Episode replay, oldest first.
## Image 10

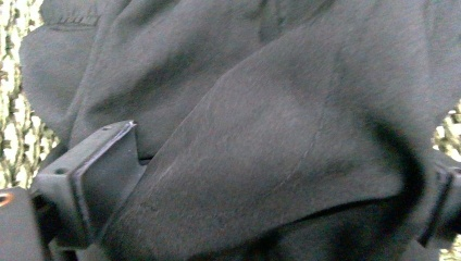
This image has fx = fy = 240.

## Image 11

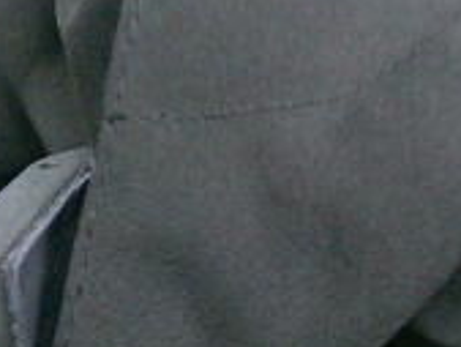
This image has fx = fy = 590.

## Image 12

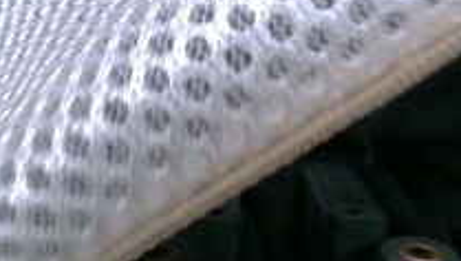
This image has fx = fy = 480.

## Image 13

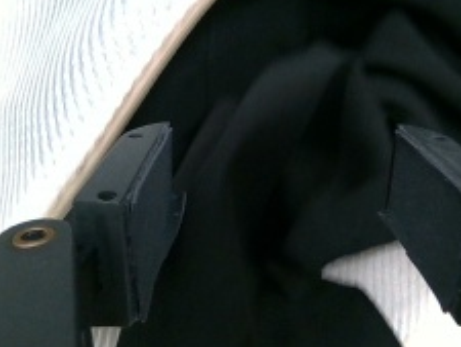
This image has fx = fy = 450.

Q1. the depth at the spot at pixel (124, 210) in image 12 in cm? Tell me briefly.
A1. Around 6.9 centimetres.

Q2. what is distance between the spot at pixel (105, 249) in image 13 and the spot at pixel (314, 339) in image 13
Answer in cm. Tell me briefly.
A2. 11.2 centimetres or so.

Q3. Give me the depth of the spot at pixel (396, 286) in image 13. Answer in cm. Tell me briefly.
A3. 17.1 centimetres from the camera.

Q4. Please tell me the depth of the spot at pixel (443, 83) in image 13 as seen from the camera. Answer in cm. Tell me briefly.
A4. That's 14.8 centimetres.

